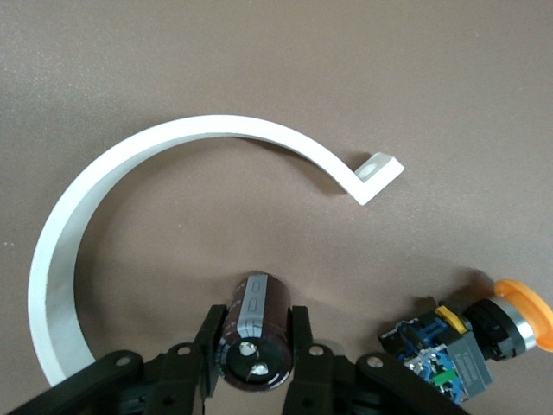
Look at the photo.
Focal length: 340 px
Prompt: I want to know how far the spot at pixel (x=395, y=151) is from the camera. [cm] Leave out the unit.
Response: 16.8

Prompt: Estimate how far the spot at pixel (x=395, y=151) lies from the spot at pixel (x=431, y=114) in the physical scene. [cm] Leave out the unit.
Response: 2.6

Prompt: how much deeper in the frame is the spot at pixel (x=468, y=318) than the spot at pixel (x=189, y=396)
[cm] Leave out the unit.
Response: 8.1

